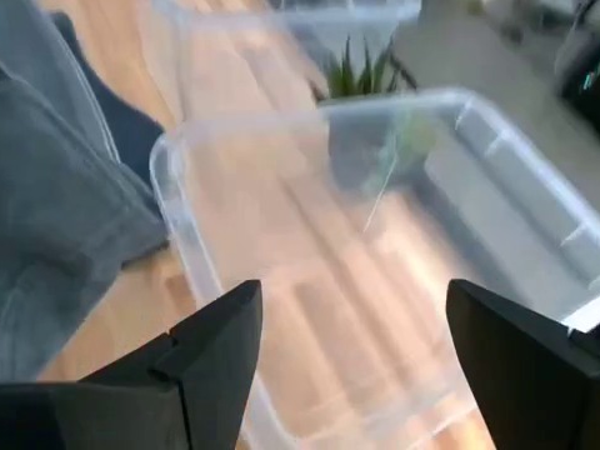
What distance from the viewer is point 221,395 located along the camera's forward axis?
0.243ft

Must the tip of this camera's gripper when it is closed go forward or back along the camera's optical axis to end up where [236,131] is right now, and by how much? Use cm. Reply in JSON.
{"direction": "forward", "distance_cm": 12.8}

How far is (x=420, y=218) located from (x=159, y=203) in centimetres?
30.6

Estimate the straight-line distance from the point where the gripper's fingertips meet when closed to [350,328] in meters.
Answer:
0.244

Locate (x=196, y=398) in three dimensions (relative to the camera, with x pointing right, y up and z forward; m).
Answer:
(-0.016, -0.027, 0.063)

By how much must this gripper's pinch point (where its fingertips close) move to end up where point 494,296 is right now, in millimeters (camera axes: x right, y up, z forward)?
(27, 2, -19)

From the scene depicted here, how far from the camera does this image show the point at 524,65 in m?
2.635

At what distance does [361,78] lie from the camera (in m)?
0.361

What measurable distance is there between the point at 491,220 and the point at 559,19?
3605mm

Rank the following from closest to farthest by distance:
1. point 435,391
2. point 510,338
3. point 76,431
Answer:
point 76,431 < point 510,338 < point 435,391

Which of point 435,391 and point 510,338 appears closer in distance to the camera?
point 510,338

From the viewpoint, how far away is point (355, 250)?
0.389 m

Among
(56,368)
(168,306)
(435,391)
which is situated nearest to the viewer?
(435,391)

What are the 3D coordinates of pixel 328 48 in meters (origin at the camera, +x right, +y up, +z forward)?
(0.026, 0.162, 0.367)

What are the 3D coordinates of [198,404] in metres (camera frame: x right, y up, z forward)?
(-0.016, -0.028, 0.064)

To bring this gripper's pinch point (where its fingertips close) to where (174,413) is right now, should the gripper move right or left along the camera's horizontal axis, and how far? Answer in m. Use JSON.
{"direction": "left", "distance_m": 0.034}

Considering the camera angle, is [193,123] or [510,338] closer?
[510,338]

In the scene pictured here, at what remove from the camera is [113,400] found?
4.2 centimetres

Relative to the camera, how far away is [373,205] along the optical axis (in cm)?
42.5

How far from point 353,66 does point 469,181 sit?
146mm

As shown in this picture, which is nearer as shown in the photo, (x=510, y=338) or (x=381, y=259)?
(x=510, y=338)

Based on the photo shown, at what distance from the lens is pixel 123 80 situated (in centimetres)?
44.9

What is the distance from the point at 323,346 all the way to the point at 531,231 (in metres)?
0.182

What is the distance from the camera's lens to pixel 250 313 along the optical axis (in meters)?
0.091

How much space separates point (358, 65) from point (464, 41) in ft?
8.966

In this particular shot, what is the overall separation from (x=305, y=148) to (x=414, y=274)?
178mm

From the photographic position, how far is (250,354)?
93mm
